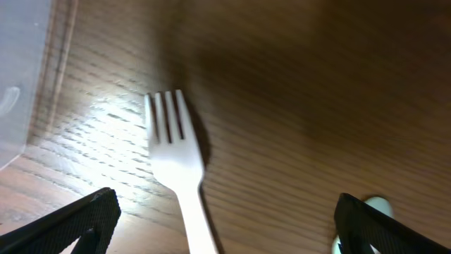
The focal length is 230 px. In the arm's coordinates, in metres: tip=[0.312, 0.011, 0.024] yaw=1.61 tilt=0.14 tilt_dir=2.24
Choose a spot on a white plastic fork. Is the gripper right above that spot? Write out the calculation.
White plastic fork: at (177, 164)
Spot straight below the gripper: (216, 164)
Offset right in the picture: about -0.021 m
Offset up in the picture: about 0.005 m
Picture right, in the arm's axes = (cos(yaw), sin(yaw)) = (cos(1.61), sin(1.61)) = (-0.039, 0.999)
Picture up, in the arm's axes = (-sin(yaw), cos(yaw)) = (-0.999, -0.039)
Move = offset right * picture right + offset up * picture up = -0.021 * (-0.039, 0.999) + 0.005 * (-0.999, -0.039) = (-0.004, -0.021) m
Goal = tip + move = (0.312, 0.011) + (-0.004, -0.021) = (0.308, -0.010) m
Distance to move = sqrt((-0.004)^2 + (-0.021)^2) = 0.021 m
Lined up (within 0.02 m)? 0.021 >= 0.02, so no
